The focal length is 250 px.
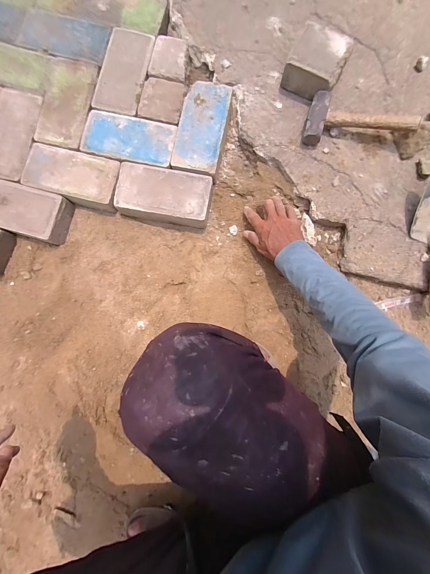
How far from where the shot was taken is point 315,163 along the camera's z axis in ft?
1.854

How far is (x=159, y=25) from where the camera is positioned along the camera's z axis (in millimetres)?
599

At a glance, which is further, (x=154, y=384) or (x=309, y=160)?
(x=309, y=160)

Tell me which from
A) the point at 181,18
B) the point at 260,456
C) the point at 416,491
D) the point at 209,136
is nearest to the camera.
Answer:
the point at 416,491

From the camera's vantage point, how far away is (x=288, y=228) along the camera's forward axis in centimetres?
51.0

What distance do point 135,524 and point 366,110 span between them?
104.0 centimetres

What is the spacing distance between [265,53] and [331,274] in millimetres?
564

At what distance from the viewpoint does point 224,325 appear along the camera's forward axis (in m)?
0.586

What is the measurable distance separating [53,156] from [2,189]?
5.24 inches

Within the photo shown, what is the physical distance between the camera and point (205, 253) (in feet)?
1.958

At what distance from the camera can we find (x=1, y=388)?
559 mm

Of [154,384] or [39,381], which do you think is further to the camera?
[39,381]

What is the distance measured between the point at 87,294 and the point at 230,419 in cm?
52.2

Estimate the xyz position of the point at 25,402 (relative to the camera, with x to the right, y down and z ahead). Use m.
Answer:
(-0.434, 0.264, 0.563)

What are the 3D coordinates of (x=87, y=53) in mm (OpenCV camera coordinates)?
(-306, -560, 589)

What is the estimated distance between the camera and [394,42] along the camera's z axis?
0.563 m

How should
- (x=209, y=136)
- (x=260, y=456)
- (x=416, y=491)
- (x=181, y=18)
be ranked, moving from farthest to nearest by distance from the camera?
(x=181, y=18), (x=209, y=136), (x=260, y=456), (x=416, y=491)

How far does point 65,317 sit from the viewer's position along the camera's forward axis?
1.888ft

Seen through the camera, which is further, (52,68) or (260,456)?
(52,68)

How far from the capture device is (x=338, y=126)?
53.6cm

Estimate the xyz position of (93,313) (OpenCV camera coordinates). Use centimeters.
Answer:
(-28.8, 6.3, 58.4)

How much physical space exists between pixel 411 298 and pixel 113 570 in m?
0.732

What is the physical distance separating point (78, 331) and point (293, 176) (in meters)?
0.621
